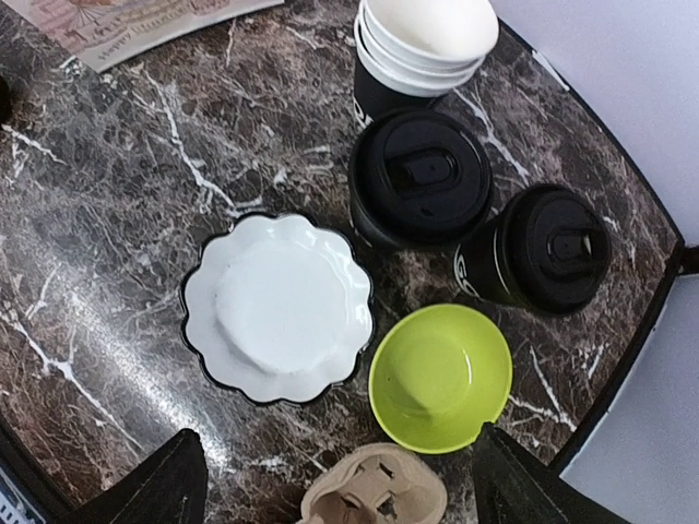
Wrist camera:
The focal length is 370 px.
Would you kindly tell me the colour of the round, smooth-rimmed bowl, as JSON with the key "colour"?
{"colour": "lime green"}
Which of pixel column 69, row 342 or pixel column 636, row 392 is the shorter distance from the camera?
pixel column 69, row 342
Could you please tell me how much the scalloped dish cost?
I'm afraid I can't tell the dish's price from a photo.
please estimate depth for the marble table at column 99, row 361
Give it in mm.
277
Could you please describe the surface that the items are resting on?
They are resting on a dark, marble-patterned surface with pale veins.
